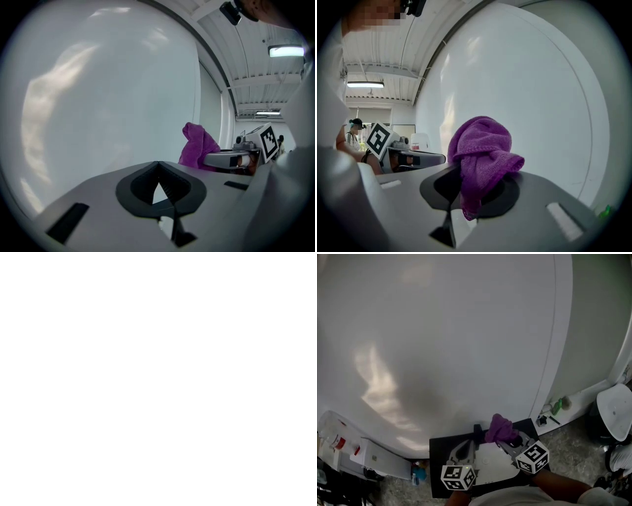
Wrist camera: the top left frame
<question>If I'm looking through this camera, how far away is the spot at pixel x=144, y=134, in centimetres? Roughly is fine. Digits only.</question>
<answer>33</answer>
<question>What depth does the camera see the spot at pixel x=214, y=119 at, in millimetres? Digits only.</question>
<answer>1311</answer>
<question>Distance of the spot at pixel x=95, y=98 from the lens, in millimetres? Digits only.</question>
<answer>220</answer>
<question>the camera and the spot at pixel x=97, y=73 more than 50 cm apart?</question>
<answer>No</answer>
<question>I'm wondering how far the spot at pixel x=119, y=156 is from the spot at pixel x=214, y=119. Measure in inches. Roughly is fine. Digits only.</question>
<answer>67</answer>
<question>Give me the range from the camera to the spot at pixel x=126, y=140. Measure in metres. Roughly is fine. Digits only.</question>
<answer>0.29</answer>
